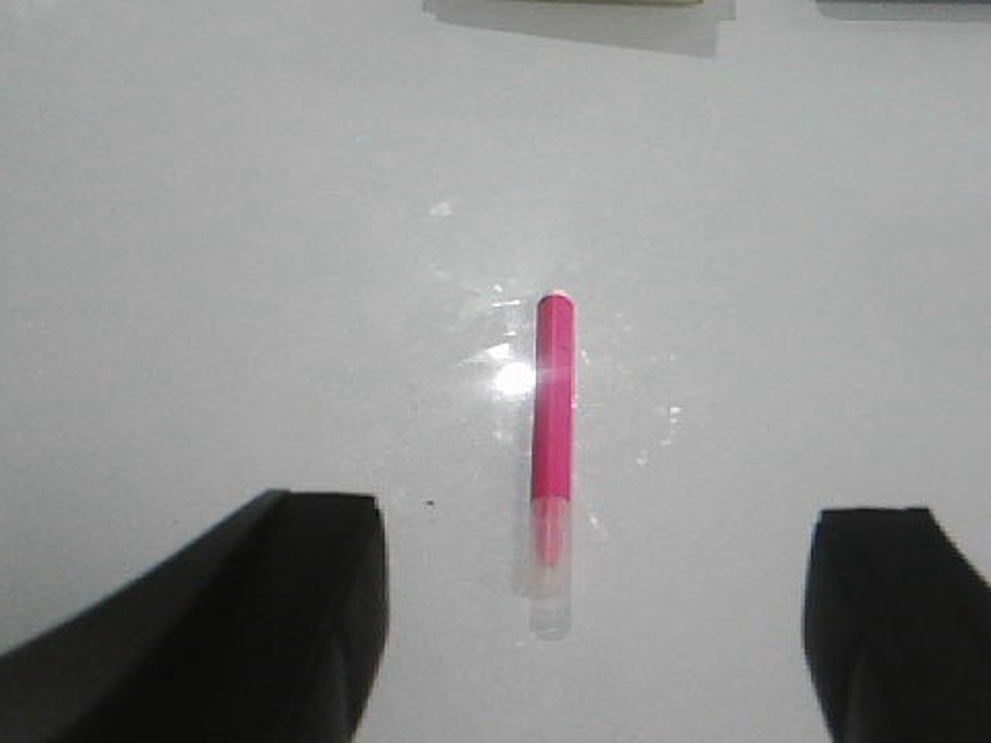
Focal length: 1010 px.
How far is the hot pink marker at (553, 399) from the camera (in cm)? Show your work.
Real size ≈ 12.8 cm
Edge pixels: (548, 595), (556, 292)
Size in the image = √((556 − 548)² + (595 − 292)²) = 303 px
Depth = focal length × real size / size in the image = 1010 × 12.8 / 303 = 42.7 cm
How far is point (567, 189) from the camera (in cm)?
48.2
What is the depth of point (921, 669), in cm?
8.5
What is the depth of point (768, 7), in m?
0.553
